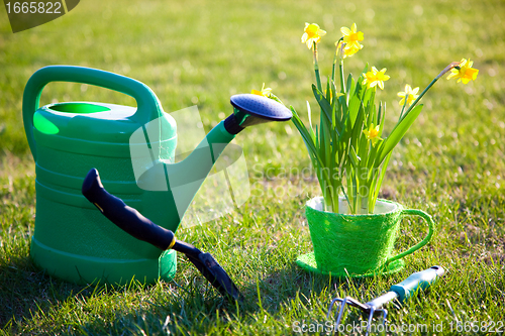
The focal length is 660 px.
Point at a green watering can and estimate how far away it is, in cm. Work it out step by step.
Pixel: (120, 171)
Opposite edges: (31, 251), (247, 94)
Apparent span = √((247 − 31)² + (251 − 94)²) = 267 px
True span ≈ 49.7 cm
Depth = focal length × true span / apparent span = 660 × 49.7 / 267 = 122.9 cm
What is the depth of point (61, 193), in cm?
124.1
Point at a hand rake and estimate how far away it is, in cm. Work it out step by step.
Pixel: (389, 296)
Opposite edges: (327, 317), (444, 271)
Apparent span = √((444 − 327)² + (317 − 271)²) = 126 px
True span ≈ 21.9 cm
Depth = focal length × true span / apparent span = 660 × 21.9 / 126 = 114.7 cm
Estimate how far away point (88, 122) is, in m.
1.194
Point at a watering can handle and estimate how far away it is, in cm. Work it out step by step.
Pixel: (90, 78)
Opposite edges: (23, 94), (154, 93)
Apparent span = √((154 − 23)² + (94 − 93)²) = 131 px
True span ≈ 24.1 cm
Depth = focal length × true span / apparent span = 660 × 24.1 / 131 = 121.4 cm
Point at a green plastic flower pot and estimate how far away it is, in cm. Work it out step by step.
Pixel: (358, 239)
Opposite edges: (297, 258), (433, 231)
Apparent span = √((433 − 297)² + (258 − 231)²) = 139 px
True span ≈ 25.9 cm
Depth = focal length × true span / apparent span = 660 × 25.9 / 139 = 123.0 cm
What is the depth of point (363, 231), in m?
1.203
